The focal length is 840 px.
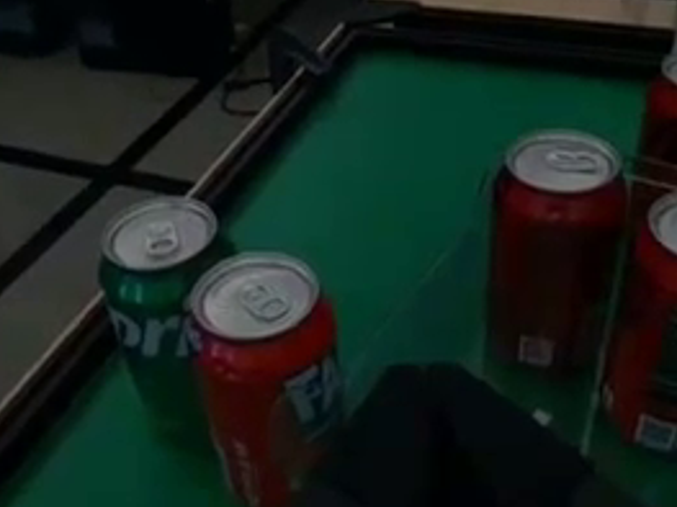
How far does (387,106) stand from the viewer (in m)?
0.721

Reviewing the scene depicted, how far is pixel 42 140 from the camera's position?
8.132ft

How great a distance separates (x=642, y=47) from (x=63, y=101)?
225.8cm

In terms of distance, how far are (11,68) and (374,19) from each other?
238.8 centimetres

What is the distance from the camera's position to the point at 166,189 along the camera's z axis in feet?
7.289

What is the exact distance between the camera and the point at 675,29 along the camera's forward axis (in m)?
0.746

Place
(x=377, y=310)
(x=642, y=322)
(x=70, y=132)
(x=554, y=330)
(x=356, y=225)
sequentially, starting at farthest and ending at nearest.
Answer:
(x=70, y=132) > (x=356, y=225) > (x=377, y=310) > (x=554, y=330) > (x=642, y=322)

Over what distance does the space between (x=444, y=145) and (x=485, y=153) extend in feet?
0.114

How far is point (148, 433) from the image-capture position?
0.462 meters

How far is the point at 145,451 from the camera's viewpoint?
452 mm

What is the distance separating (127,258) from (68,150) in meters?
2.165

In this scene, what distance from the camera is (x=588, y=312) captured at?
0.428 metres

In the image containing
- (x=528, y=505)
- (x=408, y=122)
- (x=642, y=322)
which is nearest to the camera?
(x=528, y=505)

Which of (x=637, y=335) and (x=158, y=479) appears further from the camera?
(x=158, y=479)

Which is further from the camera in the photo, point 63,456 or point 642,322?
point 63,456

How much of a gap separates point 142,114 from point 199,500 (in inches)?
88.81

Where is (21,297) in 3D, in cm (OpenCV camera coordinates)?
(-73.2, 10.2, 192.1)

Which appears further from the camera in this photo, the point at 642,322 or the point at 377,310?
the point at 377,310

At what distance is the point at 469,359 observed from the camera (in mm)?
485

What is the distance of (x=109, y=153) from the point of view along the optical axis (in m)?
2.386

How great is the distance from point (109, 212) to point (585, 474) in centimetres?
217.4

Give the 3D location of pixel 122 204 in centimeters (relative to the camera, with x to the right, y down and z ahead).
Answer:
(-56.6, -12.7, 218.3)

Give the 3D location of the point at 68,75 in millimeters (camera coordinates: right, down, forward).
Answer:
(-906, -594, 2792)
